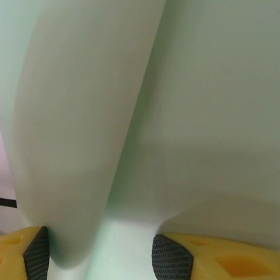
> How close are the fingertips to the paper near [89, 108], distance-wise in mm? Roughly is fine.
47
